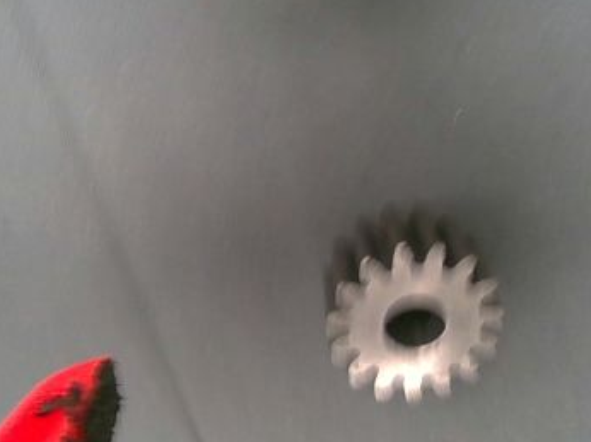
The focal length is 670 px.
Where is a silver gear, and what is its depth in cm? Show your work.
Location: (438, 287)
Edge pixels: (327, 322), (501, 322)
Size in pixels = 501 - 327 = 174 px
Physical size ≈ 4.2 cm
Distance from the camera = focal length × physical size / size in pixels = 670 × 4.2 / 174 = 16.2 cm
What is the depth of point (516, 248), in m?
0.180
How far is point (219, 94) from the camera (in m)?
0.162
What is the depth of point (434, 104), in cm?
16.3
